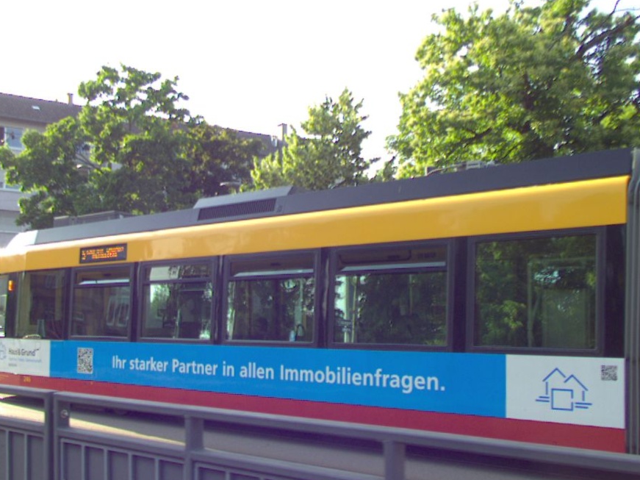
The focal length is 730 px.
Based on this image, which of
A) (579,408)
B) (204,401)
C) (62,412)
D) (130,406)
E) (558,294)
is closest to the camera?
(579,408)

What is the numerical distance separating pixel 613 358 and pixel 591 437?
30.4 inches

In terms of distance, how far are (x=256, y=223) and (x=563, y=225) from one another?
4.02 metres

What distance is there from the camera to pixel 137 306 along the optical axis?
36.9ft

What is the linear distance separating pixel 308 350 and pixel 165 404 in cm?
273

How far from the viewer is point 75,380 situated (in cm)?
1195

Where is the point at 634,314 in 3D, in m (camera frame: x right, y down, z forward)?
(2.95, 0.71, 7.52)

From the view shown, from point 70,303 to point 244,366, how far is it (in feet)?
12.9

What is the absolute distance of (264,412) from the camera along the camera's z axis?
9616 mm

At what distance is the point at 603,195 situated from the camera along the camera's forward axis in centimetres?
772

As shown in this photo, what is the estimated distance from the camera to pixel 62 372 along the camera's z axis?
12.1 metres

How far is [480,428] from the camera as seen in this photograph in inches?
315

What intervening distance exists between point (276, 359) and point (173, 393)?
6.52 feet

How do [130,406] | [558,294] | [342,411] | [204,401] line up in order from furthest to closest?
[130,406] > [204,401] > [342,411] > [558,294]

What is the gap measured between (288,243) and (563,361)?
145 inches

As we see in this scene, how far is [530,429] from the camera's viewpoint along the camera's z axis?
7.74m

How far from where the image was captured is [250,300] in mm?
13322

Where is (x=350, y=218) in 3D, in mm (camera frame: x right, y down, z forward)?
(348, -251, 9309)

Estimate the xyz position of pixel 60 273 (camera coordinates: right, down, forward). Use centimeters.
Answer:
(-526, 64, 1430)

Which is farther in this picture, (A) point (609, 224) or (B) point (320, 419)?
(B) point (320, 419)

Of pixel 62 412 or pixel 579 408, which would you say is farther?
pixel 62 412

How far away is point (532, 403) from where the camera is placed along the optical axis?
25.6 feet

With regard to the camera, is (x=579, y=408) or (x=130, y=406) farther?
(x=130, y=406)
